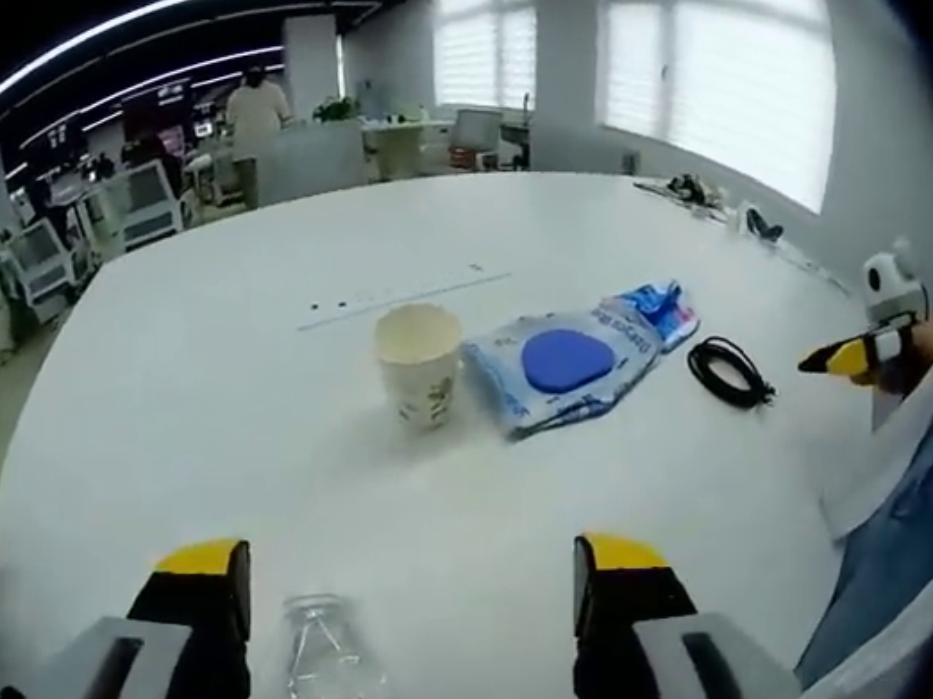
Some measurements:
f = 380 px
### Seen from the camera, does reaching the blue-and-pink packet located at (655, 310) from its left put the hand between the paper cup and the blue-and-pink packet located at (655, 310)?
yes

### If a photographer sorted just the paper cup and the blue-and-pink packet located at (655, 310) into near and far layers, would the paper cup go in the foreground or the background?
the foreground

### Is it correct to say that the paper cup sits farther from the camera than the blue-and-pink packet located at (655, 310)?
no

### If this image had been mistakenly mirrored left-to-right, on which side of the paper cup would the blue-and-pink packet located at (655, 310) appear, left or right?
left

